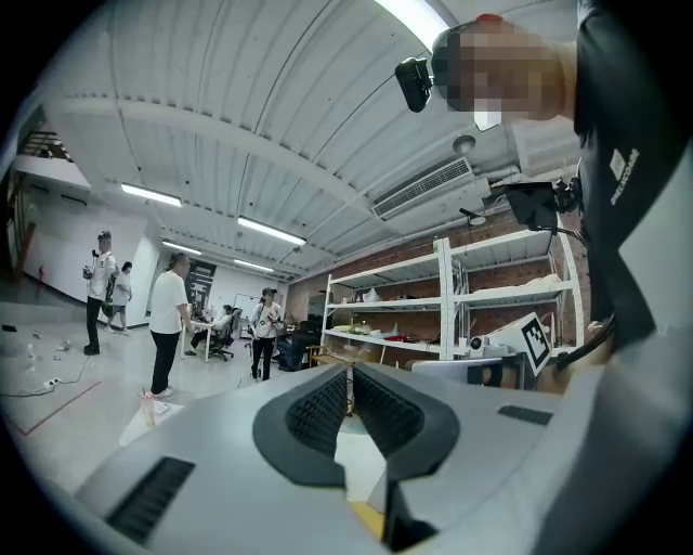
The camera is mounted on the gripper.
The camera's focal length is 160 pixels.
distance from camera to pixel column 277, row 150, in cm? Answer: Roughly 143.1 centimeters.
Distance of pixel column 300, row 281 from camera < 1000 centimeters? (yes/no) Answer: yes
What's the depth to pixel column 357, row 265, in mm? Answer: Looks like 3414 millimeters.
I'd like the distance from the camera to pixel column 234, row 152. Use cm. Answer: Maybe 145.3 centimeters.
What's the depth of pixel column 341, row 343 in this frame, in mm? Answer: I'd say 3043 millimeters.
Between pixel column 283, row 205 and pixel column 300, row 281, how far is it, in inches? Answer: ~139.7 inches
